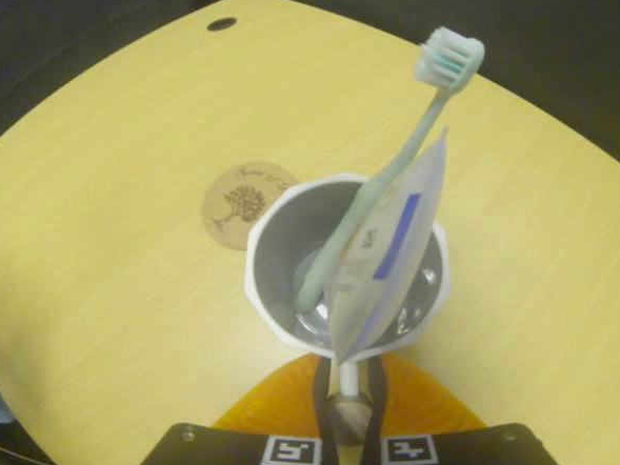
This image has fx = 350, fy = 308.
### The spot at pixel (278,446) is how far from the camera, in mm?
It's 70 millimetres away.

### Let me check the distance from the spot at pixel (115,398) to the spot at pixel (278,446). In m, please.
Roughly 0.251 metres.

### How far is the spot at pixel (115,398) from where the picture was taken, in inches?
The camera is 8.9 inches from the spot at pixel (115,398).

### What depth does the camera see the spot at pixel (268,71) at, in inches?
That's 15.2 inches.

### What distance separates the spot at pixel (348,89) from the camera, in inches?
That's 14.0 inches.

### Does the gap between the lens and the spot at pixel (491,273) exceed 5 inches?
Yes

